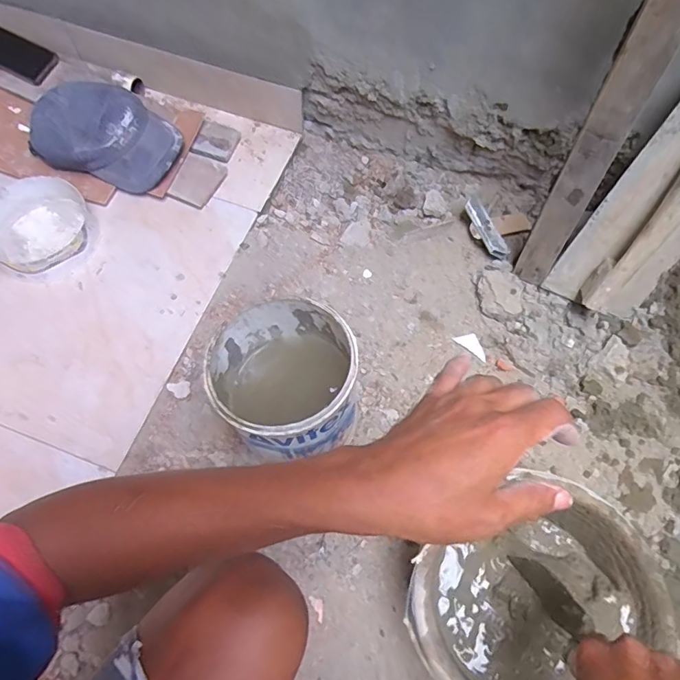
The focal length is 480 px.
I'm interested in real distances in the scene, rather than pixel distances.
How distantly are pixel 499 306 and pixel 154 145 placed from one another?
2.075 ft

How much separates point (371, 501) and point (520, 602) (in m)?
0.348

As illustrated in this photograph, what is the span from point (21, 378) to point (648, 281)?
0.960 metres

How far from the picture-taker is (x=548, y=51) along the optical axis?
658 mm

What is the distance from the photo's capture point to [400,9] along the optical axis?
66.8 centimetres

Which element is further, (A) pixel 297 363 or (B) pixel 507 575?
(A) pixel 297 363

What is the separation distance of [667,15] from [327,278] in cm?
53.7

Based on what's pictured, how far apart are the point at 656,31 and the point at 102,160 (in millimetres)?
782

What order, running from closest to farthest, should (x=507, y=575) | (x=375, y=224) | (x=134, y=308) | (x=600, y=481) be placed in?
(x=507, y=575) → (x=600, y=481) → (x=134, y=308) → (x=375, y=224)

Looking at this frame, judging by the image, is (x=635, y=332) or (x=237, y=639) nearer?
(x=237, y=639)

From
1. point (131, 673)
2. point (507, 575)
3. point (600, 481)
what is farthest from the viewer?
point (600, 481)

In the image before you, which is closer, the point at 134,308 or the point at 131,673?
the point at 131,673

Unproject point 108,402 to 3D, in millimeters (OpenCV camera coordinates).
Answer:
(-354, 95, 740)

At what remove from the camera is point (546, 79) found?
0.686m

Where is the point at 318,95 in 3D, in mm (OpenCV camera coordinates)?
(-38, -425, 843)

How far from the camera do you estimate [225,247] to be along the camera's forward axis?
83.2cm

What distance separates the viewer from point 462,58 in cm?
70.7

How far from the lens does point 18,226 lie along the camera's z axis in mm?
809

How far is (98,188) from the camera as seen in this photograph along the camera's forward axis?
848 mm

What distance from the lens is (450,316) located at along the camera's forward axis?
0.784 metres

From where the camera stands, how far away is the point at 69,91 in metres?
0.793

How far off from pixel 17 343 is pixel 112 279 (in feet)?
0.609

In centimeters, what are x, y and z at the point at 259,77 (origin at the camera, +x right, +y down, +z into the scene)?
(-13.5, -44.4, 81.8)
